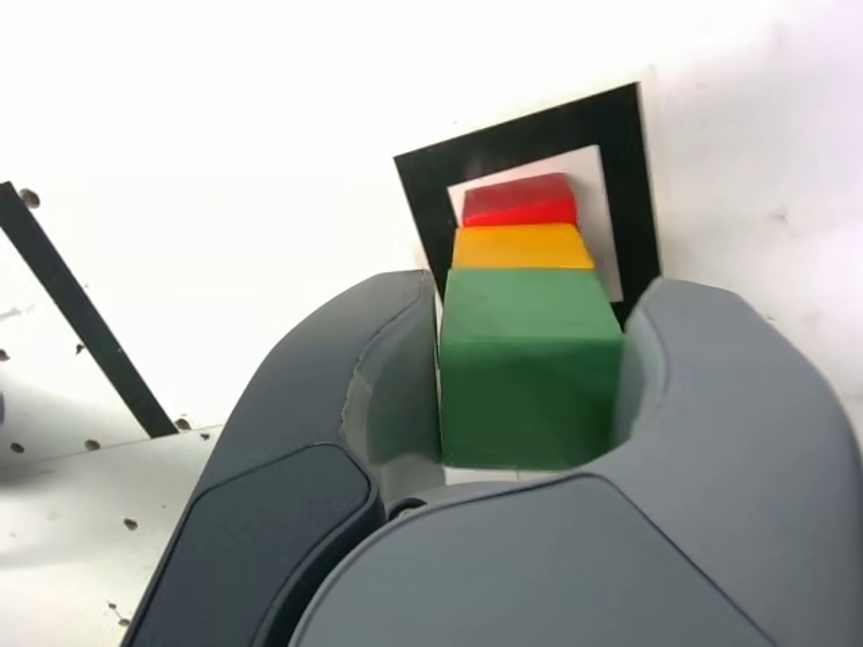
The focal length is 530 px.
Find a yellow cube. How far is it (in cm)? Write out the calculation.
Location: (519, 245)
Edges: (455, 245), (584, 246)
Size in pixels = √((584 - 455)² + (246 - 245)²) = 129 px
Actual size ≈ 4.0 cm
Distance from the camera = focal length × actual size / size in pixels = 530 × 4.0 / 129 = 16.4 cm
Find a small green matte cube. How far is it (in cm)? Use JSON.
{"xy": [531, 340], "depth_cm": 11.2}
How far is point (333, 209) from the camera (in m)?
0.229
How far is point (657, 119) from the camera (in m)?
0.200
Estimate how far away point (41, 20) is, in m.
0.204
